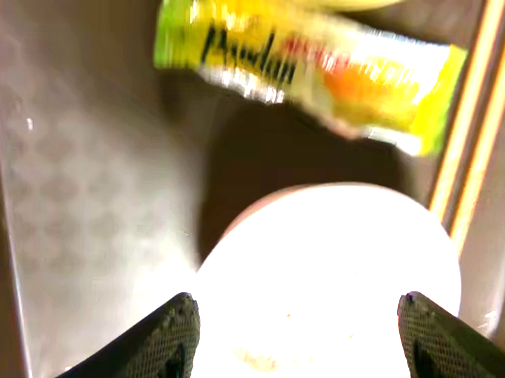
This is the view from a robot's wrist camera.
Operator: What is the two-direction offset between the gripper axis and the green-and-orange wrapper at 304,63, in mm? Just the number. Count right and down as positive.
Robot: [+4, -55]
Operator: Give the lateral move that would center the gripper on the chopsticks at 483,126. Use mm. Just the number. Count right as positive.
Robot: +106
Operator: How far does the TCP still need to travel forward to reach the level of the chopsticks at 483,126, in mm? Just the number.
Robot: 118
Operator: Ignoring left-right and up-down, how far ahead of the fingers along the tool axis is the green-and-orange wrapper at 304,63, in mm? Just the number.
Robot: 94
